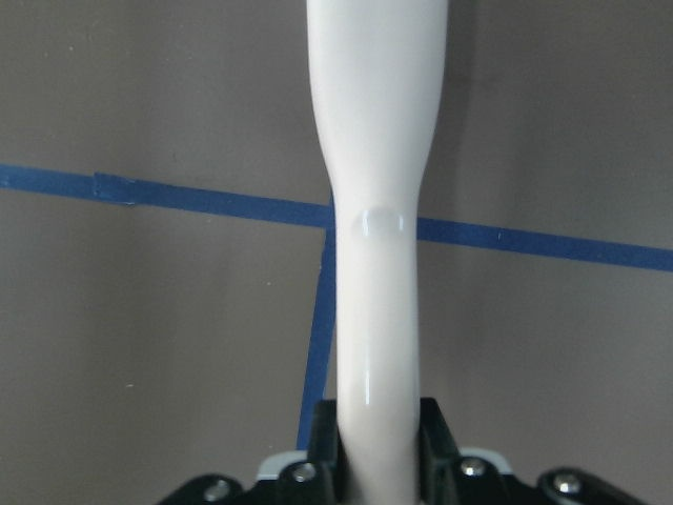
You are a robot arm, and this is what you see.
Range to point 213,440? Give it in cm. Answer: Approx. 22.3 centimetres.
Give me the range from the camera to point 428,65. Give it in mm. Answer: Approx. 136 millimetres.
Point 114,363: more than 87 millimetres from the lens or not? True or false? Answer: True.
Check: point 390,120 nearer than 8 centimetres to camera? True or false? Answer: False.
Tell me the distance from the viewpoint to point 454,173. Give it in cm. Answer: Approx. 20.2 centimetres.
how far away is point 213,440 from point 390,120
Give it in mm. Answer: Approx. 169 millimetres.
